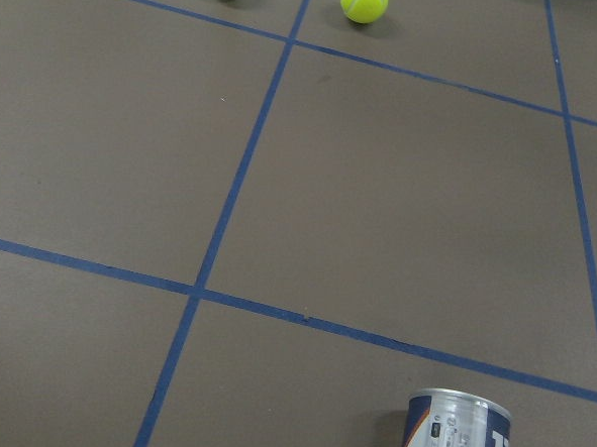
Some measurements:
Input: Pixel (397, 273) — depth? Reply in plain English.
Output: Pixel (397, 273) has a depth from the camera of 0.450 m.
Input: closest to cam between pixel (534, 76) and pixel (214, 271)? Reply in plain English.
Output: Of pixel (534, 76) and pixel (214, 271), the shallower in depth is pixel (214, 271).
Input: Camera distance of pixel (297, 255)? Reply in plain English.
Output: By my estimate, pixel (297, 255) is 0.444 m from the camera.
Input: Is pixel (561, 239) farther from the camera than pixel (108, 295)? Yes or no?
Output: Yes.
